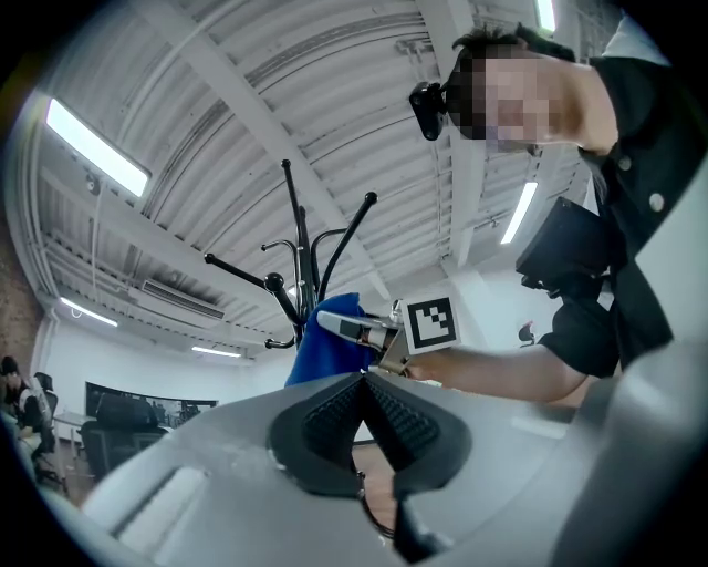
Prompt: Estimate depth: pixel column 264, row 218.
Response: Close to 1.57 m.

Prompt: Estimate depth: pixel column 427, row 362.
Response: Close to 0.21 m.

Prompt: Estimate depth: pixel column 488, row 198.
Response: Close to 1.97 m.

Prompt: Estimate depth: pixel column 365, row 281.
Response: Close to 2.87 m.

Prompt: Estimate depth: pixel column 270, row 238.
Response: Close to 1.80 m.

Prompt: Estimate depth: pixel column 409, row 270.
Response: Close to 3.24 m.

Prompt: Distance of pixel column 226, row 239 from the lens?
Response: Roughly 1.60 m.

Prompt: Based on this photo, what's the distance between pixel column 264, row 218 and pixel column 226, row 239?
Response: Best guess: 0.56 m.

